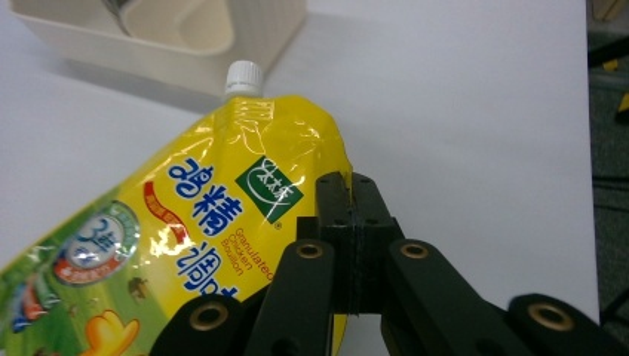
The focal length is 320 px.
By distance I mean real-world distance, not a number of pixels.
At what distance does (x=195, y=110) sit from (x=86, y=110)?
0.311 ft

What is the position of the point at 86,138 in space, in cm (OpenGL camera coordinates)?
(-17.2, 2.9, -24.2)

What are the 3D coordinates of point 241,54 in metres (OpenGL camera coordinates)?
(-0.047, 0.080, -0.209)

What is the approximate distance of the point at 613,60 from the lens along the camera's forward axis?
915 mm

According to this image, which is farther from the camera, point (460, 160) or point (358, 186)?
point (460, 160)

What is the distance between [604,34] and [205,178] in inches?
57.95

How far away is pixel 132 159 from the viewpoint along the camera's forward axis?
22.6cm

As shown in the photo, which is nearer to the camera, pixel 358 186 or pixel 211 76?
pixel 358 186

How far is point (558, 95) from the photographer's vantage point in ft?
0.704

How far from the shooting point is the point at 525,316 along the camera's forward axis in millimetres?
54

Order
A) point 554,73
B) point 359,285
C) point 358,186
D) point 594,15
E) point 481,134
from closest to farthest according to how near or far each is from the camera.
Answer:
point 359,285 → point 358,186 → point 481,134 → point 554,73 → point 594,15

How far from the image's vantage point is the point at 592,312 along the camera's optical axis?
0.481ft

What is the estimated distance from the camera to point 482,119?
0.691ft

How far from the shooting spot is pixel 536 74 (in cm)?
22.6

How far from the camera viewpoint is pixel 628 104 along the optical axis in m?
0.906

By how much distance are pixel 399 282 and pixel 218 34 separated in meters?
0.291

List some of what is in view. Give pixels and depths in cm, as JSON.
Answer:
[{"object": "yellow pouch", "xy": [184, 239], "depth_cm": 14.8}]

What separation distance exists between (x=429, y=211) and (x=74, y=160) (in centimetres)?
24.5
